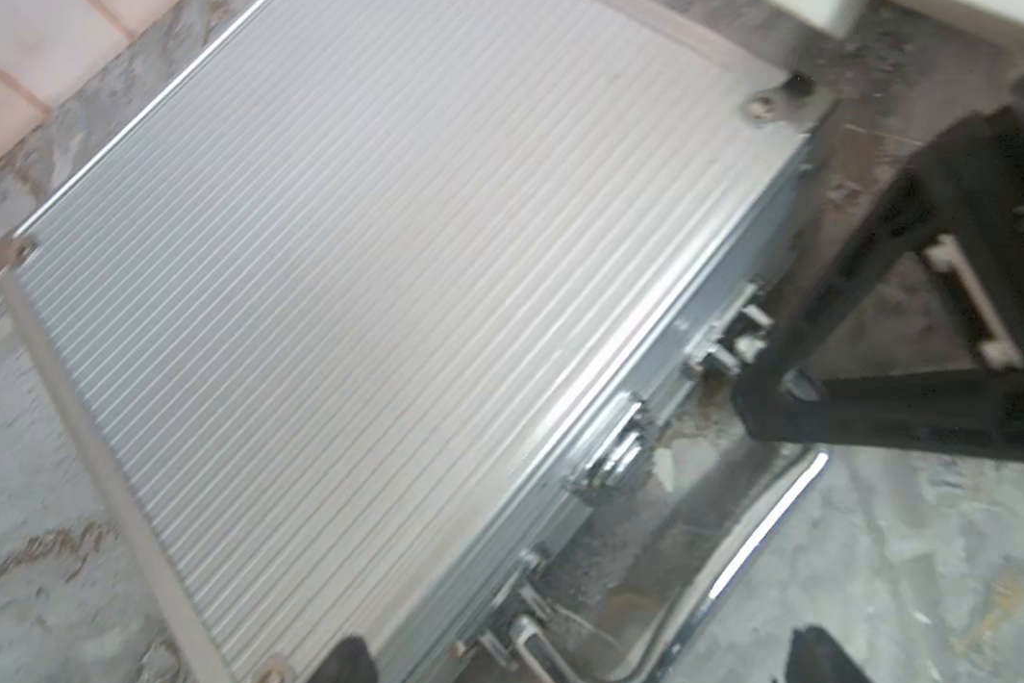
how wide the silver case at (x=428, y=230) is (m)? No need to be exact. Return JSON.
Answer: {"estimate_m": 0.21}
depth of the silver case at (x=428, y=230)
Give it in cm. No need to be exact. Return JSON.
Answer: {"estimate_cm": 19}
